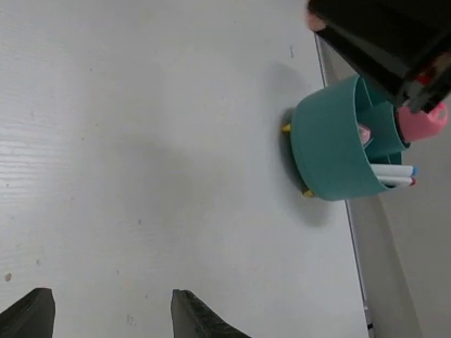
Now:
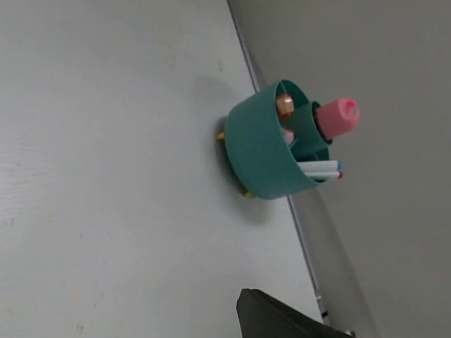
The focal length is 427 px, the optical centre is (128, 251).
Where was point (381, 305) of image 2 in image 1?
[434, 325]
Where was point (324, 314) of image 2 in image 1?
[369, 326]
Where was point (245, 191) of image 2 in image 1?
[305, 190]
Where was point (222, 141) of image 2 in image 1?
[287, 134]
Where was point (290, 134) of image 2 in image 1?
[367, 132]
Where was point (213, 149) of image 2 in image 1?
[278, 141]
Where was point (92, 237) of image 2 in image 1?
[150, 224]
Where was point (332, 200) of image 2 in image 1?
[392, 207]
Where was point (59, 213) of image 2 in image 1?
[119, 195]
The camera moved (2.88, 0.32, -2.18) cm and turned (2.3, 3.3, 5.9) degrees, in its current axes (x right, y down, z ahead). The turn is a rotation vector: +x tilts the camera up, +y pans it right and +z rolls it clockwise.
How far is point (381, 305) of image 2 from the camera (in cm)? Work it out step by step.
Match in image 1: (434, 325)
Lens distortion: too large to triangulate
Depth ~ 70.7 cm
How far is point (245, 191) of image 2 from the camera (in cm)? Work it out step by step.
Match in image 1: (305, 190)
Lens distortion: small
With the camera's turn undone = (305, 190) rotated by (-2.3, -3.3, -5.9) degrees = (270, 192)
Disparity in x = 270 - 245 = 25 px
Pixels from centre = 270 - 128 = 142 px
Depth = (focal length * move right - pixels from centre * move ahead) / disparity = (427 * 2.88 - 142 * (-2.18)) / 25 = (1229.76 - (-309.56)) / 25 = 1539.32 / 25 = 61.6 cm
